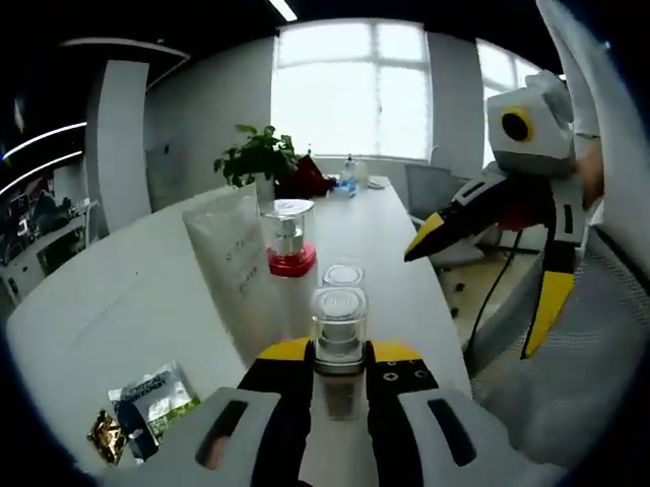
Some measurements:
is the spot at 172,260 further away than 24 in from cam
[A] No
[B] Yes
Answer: A
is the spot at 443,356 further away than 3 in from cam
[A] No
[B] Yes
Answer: B
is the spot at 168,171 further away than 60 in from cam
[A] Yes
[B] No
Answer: A
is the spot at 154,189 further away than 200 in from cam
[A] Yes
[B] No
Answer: B
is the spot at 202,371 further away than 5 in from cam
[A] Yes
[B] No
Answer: A
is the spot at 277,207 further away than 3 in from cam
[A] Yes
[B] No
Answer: A
